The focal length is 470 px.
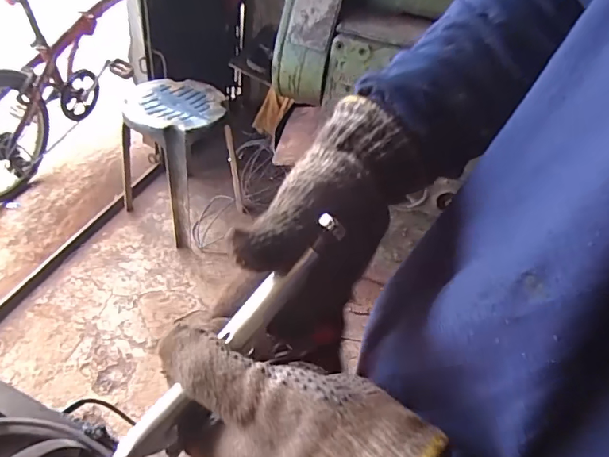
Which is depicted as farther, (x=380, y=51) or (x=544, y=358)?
(x=380, y=51)

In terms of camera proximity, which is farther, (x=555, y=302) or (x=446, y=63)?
(x=446, y=63)

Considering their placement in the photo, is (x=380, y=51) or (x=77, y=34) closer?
(x=380, y=51)

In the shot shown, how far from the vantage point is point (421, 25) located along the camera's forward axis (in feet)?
3.759

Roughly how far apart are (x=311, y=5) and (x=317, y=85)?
17.3 centimetres

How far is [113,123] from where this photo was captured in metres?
1.968

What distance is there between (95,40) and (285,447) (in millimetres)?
1917

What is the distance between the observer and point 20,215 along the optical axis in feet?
5.434

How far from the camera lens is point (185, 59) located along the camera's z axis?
2119mm

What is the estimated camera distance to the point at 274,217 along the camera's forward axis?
0.238 metres

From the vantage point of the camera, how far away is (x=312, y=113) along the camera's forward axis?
152.5 cm

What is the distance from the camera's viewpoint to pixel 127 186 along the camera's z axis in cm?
166.3

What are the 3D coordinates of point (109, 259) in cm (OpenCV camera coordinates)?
(-64.3, 10.2, 152.6)

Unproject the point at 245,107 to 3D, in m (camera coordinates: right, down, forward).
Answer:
(-0.298, -0.597, 2.408)

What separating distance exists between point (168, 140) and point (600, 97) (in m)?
1.298

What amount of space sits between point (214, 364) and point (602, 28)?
0.727 feet

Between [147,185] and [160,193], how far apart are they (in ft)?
0.209

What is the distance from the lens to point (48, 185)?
70.91 inches

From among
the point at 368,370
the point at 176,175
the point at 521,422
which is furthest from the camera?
the point at 176,175

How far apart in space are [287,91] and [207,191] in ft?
2.292

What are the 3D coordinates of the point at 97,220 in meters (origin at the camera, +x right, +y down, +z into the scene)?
(-0.707, -0.026, 1.589)

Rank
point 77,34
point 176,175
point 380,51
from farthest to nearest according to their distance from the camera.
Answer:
1. point 77,34
2. point 176,175
3. point 380,51

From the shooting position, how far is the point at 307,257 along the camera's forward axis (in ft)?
0.806
